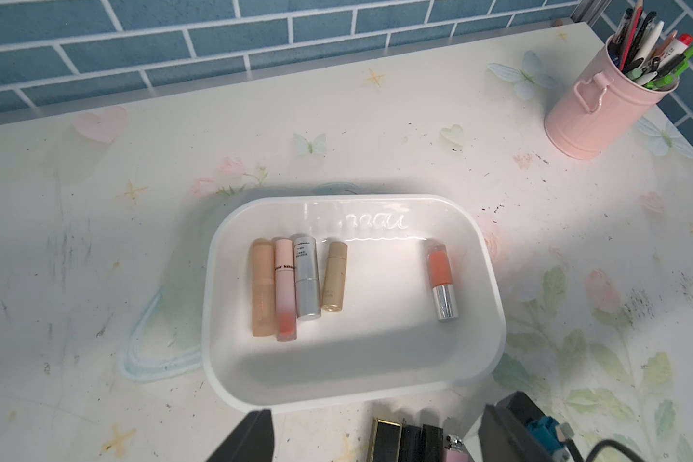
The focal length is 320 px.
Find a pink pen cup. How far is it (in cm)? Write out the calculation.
Position in the image: (606, 102)
Opposite edges: (576, 81), (630, 126)
Size in the image = sqrt((630 - 576)^2 + (126 - 81)^2) = 70 px
True size ≈ 8.5 cm
Distance from the camera = focal length * true size / size in the image = 320 * 8.5 / 70 = 38.9 cm
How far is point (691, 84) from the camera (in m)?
0.530
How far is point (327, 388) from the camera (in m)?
0.296
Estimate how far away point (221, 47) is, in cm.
41.4
